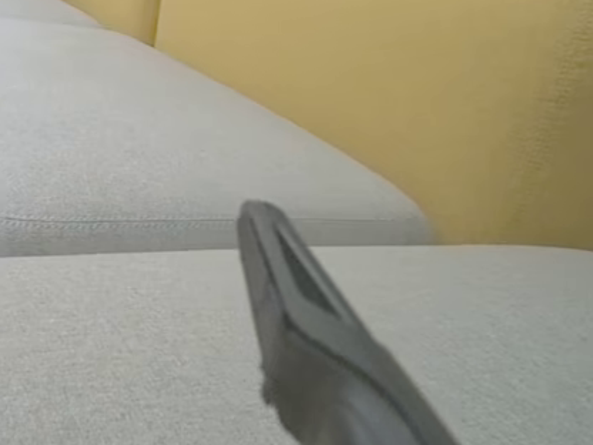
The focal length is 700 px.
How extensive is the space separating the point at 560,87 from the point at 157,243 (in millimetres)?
452

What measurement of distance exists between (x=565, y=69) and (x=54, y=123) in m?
0.538

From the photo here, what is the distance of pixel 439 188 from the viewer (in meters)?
0.902

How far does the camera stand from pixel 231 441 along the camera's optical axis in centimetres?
30.5

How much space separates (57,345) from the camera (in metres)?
0.337

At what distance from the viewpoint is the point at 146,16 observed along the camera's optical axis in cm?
169.0

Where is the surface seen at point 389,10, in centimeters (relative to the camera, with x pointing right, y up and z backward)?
(12.1, 28.3, -98.1)

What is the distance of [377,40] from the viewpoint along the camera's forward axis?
3.267 ft

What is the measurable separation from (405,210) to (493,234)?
98 millimetres

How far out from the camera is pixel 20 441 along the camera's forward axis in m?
0.267

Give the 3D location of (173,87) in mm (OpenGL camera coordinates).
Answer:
(-180, 202, -1035)

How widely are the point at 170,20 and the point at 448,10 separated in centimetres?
86.1

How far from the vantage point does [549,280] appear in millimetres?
613

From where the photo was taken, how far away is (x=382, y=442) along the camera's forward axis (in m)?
0.077

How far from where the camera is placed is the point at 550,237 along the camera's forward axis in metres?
0.868

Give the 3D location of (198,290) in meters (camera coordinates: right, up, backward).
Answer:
(-0.060, -0.042, -0.436)

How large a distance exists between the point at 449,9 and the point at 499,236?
0.897 feet
